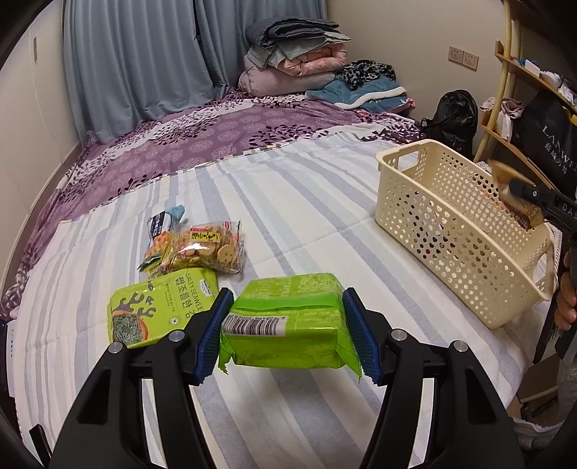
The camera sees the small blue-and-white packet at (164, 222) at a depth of 304 millimeters.
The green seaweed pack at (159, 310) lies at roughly 195 millimeters from the camera.
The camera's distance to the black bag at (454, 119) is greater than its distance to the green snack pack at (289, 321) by 536 millimeters.
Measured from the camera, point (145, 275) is 277 millimeters away.
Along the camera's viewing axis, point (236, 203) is 377 millimeters out.
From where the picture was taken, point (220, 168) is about 600 millimeters away.
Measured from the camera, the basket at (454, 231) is 190 millimeters away.
